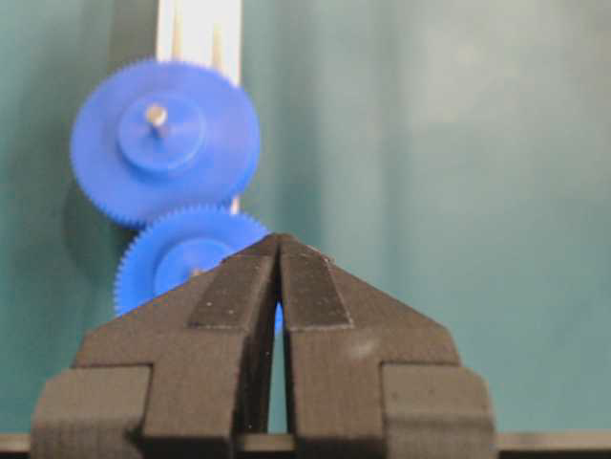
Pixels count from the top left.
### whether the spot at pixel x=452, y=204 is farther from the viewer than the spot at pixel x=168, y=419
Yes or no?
Yes

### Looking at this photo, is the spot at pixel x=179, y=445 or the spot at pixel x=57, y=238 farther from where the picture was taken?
spot at pixel x=57, y=238

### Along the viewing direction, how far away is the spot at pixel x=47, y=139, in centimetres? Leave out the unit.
46.8

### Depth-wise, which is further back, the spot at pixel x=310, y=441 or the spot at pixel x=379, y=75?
spot at pixel x=379, y=75

